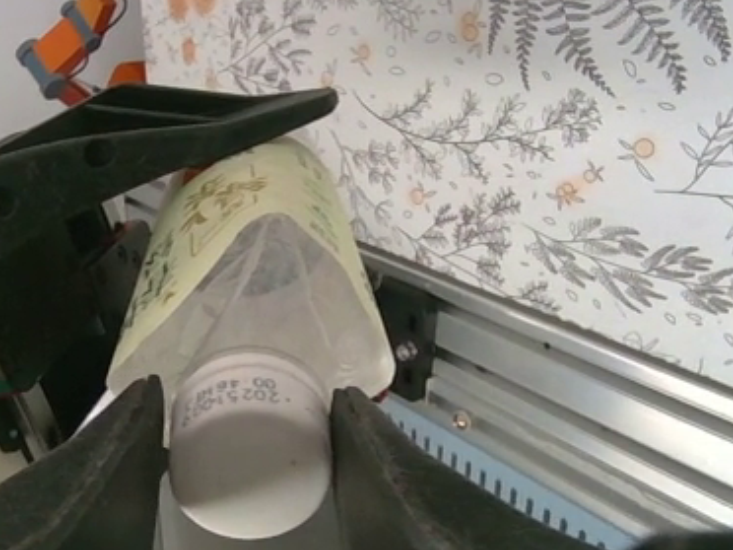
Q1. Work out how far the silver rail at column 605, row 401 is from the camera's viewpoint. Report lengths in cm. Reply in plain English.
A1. 36.6 cm or so.

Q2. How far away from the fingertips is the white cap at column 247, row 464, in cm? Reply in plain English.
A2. Around 1.9 cm to the white cap at column 247, row 464.

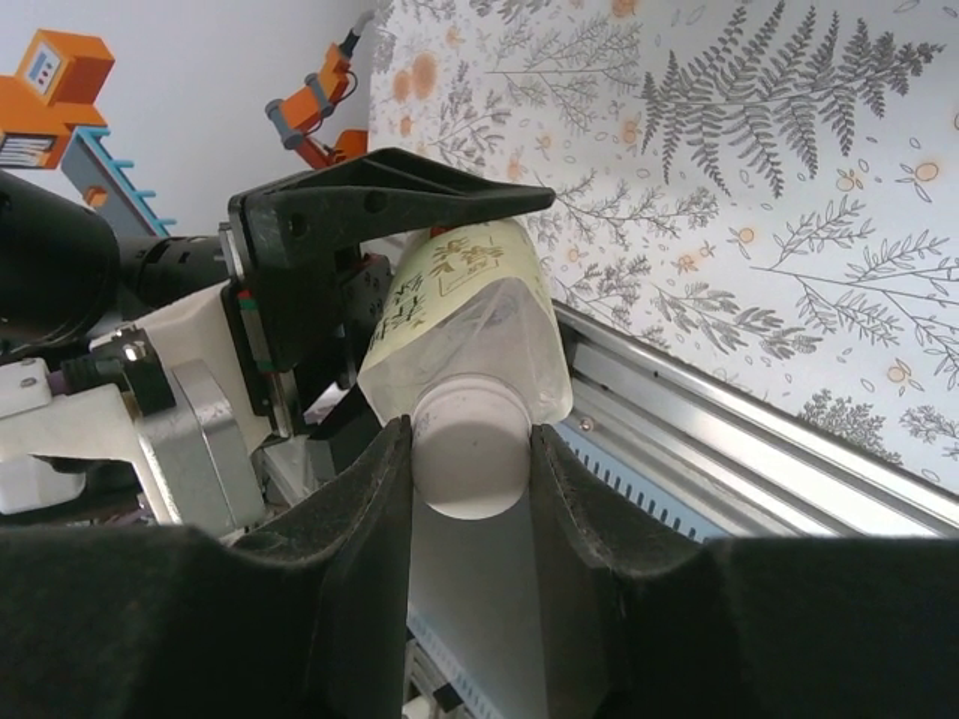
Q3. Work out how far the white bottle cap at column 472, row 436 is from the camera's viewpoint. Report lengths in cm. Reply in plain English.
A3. 13.4 cm or so.

